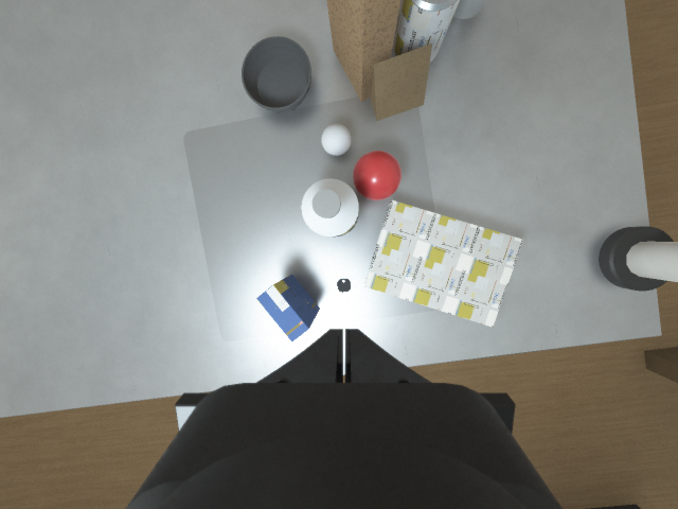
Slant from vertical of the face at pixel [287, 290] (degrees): 0
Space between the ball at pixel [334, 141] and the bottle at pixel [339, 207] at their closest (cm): 4.8
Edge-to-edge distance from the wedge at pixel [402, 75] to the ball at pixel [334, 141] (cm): 4.7
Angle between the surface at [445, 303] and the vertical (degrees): 90
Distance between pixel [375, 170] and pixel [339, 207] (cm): 10.3
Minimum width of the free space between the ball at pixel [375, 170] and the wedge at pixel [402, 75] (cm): 5.9
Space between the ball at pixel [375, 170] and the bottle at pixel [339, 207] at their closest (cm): 1.0
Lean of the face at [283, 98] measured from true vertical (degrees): 90
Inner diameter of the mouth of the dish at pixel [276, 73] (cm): 9.3
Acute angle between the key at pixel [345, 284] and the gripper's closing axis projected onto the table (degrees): 84
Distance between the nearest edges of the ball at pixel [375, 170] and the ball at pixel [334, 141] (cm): 2.5
